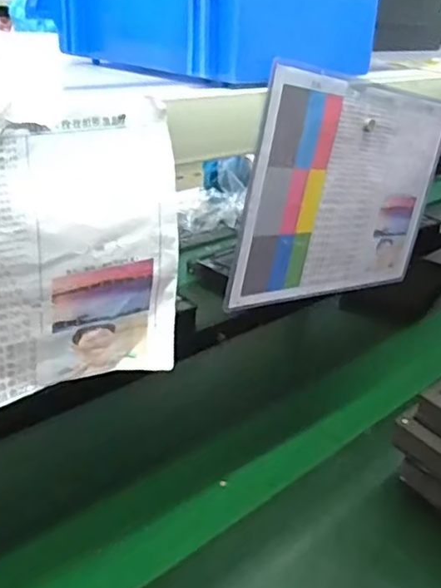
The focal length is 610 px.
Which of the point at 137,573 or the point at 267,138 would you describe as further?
the point at 137,573

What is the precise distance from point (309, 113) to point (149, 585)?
470 millimetres

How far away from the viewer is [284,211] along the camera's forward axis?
0.545 meters

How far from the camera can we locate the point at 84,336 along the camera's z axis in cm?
44.9

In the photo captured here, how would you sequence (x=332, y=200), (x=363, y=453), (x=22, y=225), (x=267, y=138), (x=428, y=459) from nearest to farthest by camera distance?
(x=22, y=225) < (x=267, y=138) < (x=332, y=200) < (x=428, y=459) < (x=363, y=453)

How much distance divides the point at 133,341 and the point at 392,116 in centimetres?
34.4

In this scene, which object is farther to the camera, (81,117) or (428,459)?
(428,459)

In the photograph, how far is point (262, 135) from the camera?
0.489 m

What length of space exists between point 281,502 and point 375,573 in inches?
5.04

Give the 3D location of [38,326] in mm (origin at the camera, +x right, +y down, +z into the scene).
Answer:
(-122, 21, 423)

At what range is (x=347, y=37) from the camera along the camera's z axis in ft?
1.718

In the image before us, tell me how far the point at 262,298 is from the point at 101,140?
0.754 ft

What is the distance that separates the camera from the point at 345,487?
0.742m

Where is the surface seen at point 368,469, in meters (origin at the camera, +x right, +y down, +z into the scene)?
(0.184, 0.217, 0.768)

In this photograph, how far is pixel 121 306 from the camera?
1.476 feet

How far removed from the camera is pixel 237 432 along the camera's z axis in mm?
849

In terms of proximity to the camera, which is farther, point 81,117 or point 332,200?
point 332,200

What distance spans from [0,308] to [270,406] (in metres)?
0.586

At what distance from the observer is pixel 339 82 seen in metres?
0.526

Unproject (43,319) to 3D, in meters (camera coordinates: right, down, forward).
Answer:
(-0.119, 0.017, 0.421)

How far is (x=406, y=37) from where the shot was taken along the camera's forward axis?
1008mm

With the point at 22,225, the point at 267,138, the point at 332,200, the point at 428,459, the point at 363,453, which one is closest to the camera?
the point at 22,225

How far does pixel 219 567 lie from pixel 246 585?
0.109 ft
